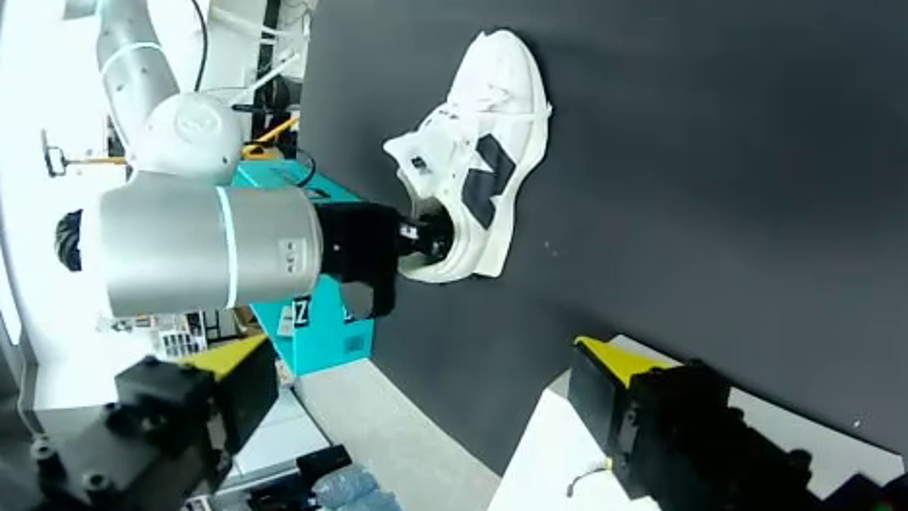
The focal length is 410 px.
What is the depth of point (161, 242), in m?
0.236
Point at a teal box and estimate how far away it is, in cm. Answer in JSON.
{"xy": [312, 331], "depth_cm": 62.4}
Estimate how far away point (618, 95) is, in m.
0.349
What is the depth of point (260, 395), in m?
0.092
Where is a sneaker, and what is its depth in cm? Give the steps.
Location: (467, 163)
Opposite edges: (417, 280), (507, 31)
Size in pixels = √((507 - 417)² + (280 - 31)²) = 265 px
Actual size ≈ 28.3 cm
Distance = focal length × actual size / size in pixels = 410 × 28.3 / 265 = 43.8 cm
